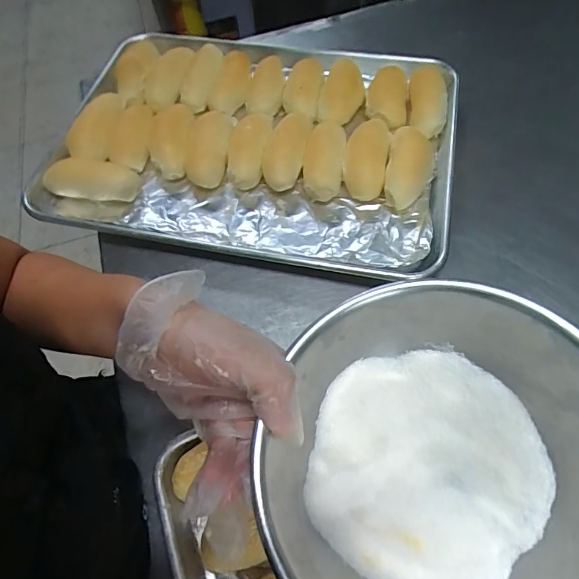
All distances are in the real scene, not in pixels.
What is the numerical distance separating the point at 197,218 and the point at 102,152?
0.149 meters

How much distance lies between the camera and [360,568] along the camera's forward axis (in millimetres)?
215

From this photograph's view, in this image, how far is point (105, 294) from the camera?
0.866 ft

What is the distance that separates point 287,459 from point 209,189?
342mm

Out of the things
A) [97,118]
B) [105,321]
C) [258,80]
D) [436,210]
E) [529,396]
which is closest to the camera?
[529,396]

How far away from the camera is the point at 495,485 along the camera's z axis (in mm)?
231

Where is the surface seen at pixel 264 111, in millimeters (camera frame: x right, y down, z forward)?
(-31, -215, 513)

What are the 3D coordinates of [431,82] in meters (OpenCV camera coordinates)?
(0.179, -0.261, 0.535)

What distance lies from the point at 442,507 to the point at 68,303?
0.262 metres

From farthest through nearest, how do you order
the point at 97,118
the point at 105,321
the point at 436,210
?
1. the point at 97,118
2. the point at 436,210
3. the point at 105,321

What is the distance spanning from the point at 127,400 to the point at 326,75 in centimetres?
49.3

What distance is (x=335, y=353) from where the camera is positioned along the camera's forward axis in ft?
0.816

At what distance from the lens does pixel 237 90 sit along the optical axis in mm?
579

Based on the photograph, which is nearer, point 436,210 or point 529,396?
point 529,396

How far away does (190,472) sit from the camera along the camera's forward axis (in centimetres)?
30.8

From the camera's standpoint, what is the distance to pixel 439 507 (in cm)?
23.3

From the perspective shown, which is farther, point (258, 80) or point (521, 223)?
point (258, 80)

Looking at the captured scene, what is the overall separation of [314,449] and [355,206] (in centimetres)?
28.9

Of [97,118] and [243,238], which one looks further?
[97,118]

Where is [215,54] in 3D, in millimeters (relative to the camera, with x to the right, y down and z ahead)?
(-102, -326, 589)

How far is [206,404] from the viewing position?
243 millimetres

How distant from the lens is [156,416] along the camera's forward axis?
36.8 centimetres

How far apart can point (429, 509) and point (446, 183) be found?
1.070 ft
